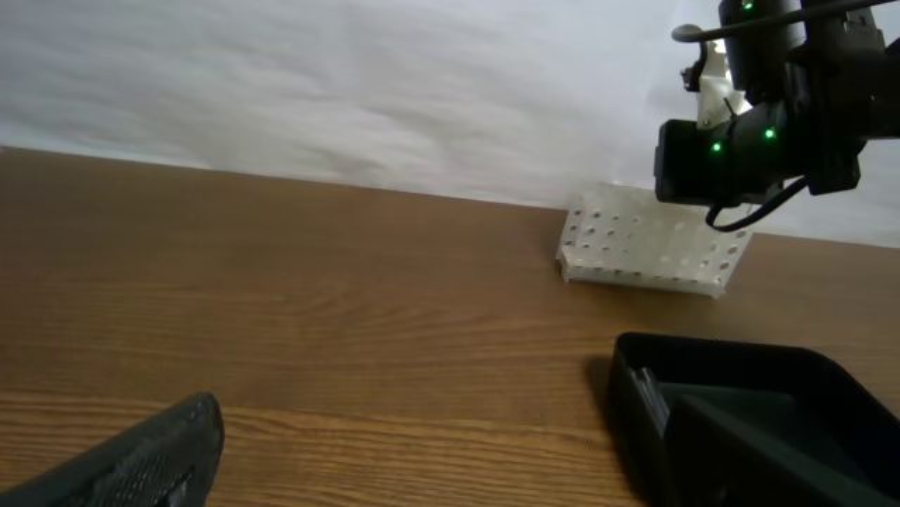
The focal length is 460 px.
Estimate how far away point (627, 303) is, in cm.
46.5
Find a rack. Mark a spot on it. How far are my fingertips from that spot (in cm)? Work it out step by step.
Where the fingertips would meet: pixel (442, 423), depth ≈ 9.7 cm
Rack: pixel (647, 251), depth ≈ 47.0 cm
Ahead = object depth - fingertip depth = 47.0 - 9.7 = 37.3 cm
Right of the fingertips ≈ 21.3 cm
Down from the fingertips ≈ -4.0 cm
Straight-line distance = sqrt(ahead^2 + right^2 + down^2) = sqrt(37.3^2 + 21.3^2 + (-4.0)^2) = 43.1 cm
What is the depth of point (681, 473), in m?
0.091
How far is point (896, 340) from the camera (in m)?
0.476
